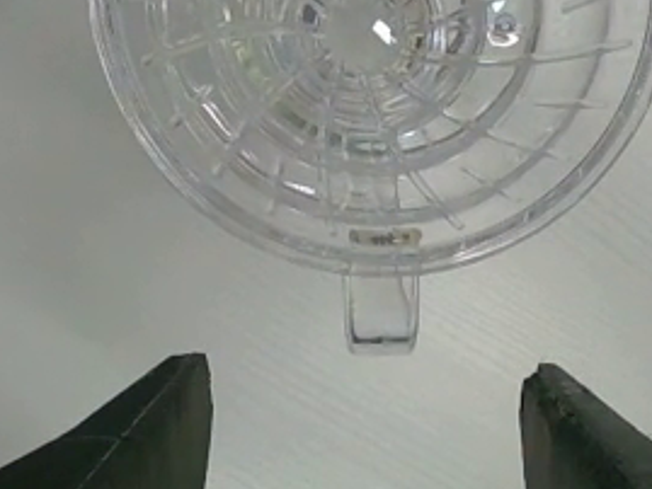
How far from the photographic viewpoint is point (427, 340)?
1.273 feet

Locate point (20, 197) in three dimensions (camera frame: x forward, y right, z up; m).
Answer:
(0.377, -0.120, 0.018)

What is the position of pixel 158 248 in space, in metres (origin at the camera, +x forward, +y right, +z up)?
(0.381, -0.067, -0.002)

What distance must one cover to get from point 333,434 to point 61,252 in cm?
13.2

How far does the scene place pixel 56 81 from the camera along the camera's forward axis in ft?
1.23

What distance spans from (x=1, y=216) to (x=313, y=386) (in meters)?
0.14

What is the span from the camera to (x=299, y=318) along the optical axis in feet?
1.26

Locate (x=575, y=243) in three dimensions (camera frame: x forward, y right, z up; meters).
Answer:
(0.387, 0.103, 0.000)

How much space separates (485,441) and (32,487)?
12.60 inches

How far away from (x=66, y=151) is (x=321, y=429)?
15.2cm

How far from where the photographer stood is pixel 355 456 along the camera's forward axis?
0.39 meters

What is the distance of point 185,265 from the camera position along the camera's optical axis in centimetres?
38.2

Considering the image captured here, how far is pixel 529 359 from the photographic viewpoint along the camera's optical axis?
0.39 meters

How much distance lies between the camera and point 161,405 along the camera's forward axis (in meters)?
0.12

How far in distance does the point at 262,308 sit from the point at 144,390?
0.837 feet

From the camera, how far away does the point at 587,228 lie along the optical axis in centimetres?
38.6

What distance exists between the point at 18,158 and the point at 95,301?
64 mm

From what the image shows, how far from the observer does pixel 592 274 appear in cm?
38.8
